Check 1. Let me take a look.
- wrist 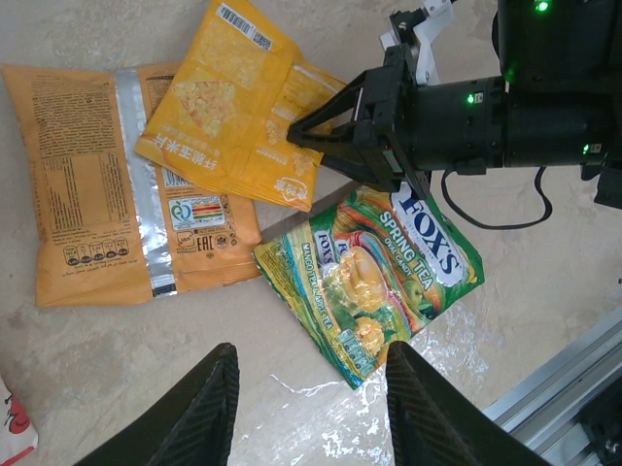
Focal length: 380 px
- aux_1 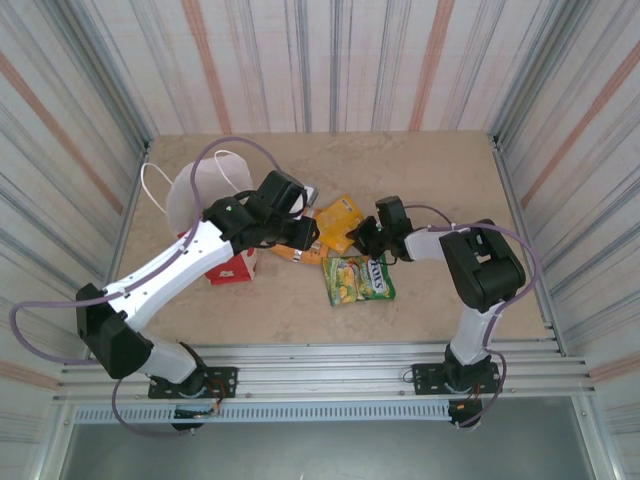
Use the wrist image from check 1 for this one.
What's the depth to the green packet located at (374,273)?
0.296 m
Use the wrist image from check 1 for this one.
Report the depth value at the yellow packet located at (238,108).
0.284 m
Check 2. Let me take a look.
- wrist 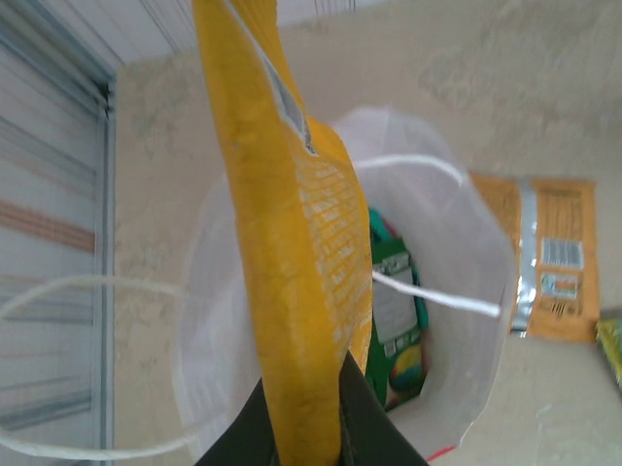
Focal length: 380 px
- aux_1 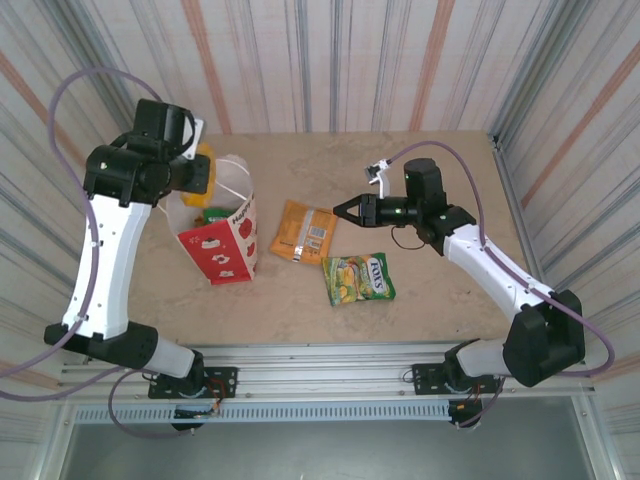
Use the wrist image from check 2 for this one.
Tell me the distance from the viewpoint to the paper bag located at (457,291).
0.284 m
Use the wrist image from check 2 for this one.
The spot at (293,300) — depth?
0.067 m
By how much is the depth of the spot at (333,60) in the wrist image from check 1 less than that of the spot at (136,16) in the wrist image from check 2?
0.172 m
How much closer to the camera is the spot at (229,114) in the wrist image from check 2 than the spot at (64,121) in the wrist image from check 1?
0.181 m
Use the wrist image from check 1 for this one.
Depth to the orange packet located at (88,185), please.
0.251 m
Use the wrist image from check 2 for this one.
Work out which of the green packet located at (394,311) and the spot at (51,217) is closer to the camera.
the green packet located at (394,311)
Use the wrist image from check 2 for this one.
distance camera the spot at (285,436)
0.062 m
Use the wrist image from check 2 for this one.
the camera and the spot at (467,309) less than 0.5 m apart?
yes
